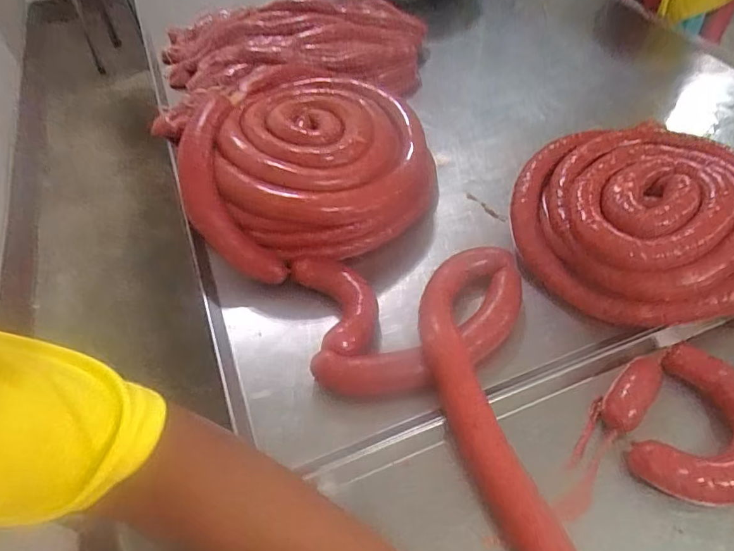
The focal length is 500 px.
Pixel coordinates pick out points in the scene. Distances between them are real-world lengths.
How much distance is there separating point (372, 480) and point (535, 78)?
760mm

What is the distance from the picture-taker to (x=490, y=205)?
0.71 meters

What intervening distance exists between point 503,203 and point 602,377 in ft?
0.94

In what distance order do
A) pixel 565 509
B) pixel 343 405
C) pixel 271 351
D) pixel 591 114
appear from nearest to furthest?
pixel 565 509, pixel 343 405, pixel 271 351, pixel 591 114

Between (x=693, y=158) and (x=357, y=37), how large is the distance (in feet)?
1.94

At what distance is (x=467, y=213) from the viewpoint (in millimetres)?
714

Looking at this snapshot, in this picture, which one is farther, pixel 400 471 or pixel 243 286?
pixel 243 286

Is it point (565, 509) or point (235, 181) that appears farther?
point (235, 181)

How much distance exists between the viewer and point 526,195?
0.64m

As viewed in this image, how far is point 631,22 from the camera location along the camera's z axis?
3.609ft

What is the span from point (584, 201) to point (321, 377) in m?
0.37

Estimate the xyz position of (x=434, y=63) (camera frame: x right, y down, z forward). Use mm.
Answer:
(135, -425, 982)

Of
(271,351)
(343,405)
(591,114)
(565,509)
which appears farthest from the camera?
(591,114)

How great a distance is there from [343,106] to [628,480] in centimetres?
56.5

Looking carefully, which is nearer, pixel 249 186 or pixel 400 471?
pixel 400 471

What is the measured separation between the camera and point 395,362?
524 mm

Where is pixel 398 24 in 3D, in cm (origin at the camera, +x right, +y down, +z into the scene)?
(6.3, -49.4, 96.4)

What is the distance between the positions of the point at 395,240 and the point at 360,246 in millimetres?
53

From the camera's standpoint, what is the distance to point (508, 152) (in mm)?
791

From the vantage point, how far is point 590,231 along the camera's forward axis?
0.55 meters

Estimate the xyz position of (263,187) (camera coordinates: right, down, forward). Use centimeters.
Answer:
(-12.4, -10.6, 60.0)

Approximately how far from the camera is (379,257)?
2.207 ft

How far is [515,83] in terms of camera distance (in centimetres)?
89.3
